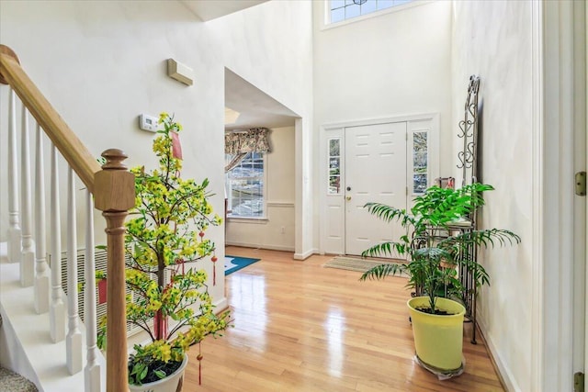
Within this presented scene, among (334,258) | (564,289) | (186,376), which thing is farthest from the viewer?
(334,258)

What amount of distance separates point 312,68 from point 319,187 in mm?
1919

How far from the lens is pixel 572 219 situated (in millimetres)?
1040

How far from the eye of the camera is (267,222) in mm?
4824

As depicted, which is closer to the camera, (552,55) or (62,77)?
(552,55)

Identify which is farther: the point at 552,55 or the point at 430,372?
the point at 430,372

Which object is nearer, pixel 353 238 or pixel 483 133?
pixel 483 133

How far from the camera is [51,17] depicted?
1253 millimetres

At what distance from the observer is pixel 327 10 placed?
445cm

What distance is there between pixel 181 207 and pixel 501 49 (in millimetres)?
1978

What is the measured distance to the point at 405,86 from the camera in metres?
3.92

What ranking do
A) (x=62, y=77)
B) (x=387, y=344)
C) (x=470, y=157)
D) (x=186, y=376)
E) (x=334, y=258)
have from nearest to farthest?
(x=62, y=77)
(x=186, y=376)
(x=387, y=344)
(x=470, y=157)
(x=334, y=258)

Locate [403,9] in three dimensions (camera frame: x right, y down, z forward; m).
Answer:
(1.57, -2.67, 3.95)

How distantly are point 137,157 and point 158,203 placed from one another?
66cm

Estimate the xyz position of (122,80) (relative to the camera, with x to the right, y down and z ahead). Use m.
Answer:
(-0.96, -0.65, 1.54)

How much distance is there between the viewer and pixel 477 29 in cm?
227

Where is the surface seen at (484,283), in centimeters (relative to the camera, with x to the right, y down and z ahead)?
(135, 62, 195)

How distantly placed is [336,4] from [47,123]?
490 cm

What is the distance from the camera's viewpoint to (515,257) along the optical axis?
1.39 meters

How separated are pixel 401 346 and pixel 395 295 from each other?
3.03 feet

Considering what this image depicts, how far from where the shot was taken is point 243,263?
3863mm

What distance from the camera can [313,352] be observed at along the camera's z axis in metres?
1.75

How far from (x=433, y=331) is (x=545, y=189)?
3.00 feet
